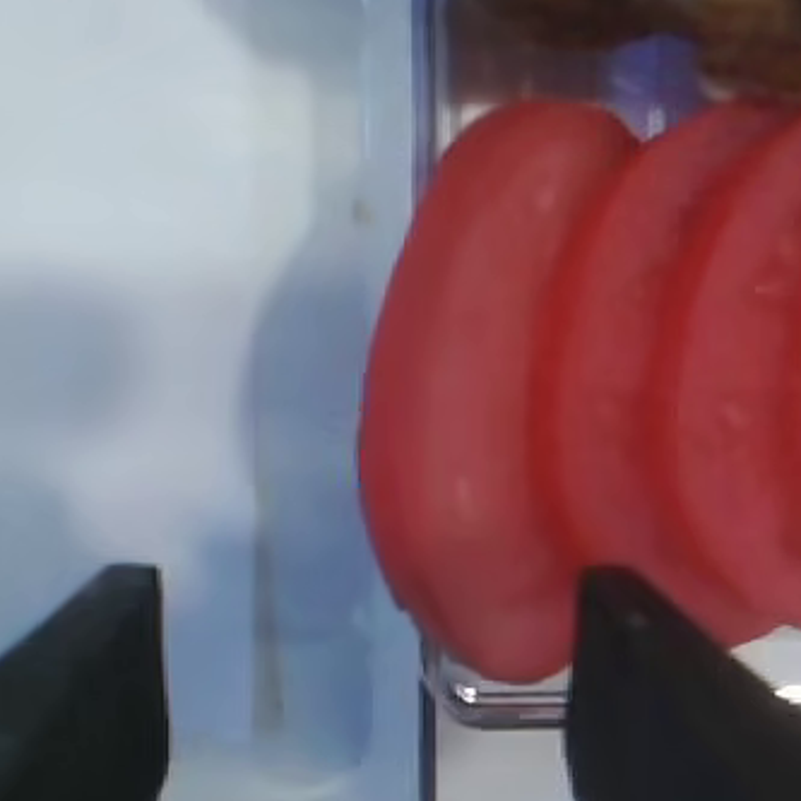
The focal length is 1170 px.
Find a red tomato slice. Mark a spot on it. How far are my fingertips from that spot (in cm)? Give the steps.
Where the fingertips would meet: pixel (367, 653), depth: about 12.2 cm
Red tomato slice: pixel (475, 564), depth: about 14.9 cm
Ahead = object depth - fingertip depth = 14.9 - 12.2 = 2.7 cm
Right of the fingertips: about 1.3 cm
Down from the fingertips: about -0.6 cm
Straight-line distance = sqrt(ahead^2 + right^2 + down^2) = sqrt(2.7^2 + 1.3^2 + (-0.6)^2) = 3.1 cm
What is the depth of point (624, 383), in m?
0.158
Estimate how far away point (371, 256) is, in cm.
19.7
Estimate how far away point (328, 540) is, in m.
0.212
